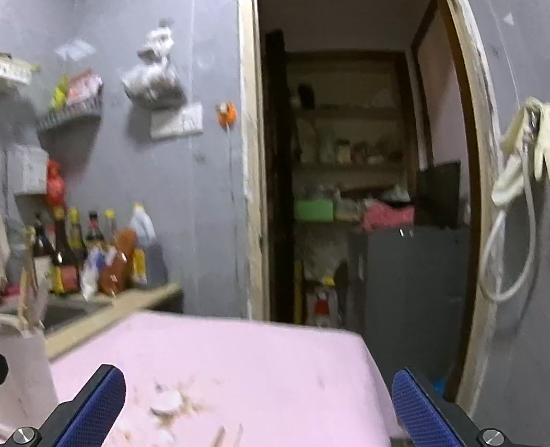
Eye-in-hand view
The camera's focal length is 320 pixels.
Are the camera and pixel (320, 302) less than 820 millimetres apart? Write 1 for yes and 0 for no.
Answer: 0
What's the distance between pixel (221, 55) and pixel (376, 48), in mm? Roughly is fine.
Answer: 1531 millimetres.
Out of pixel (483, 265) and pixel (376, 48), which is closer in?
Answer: Pixel (483, 265).
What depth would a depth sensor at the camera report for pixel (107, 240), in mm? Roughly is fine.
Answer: 972 millimetres.
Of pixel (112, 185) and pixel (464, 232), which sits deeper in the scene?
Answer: Pixel (464, 232).
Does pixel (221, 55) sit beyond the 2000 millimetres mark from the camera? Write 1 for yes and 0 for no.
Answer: 0
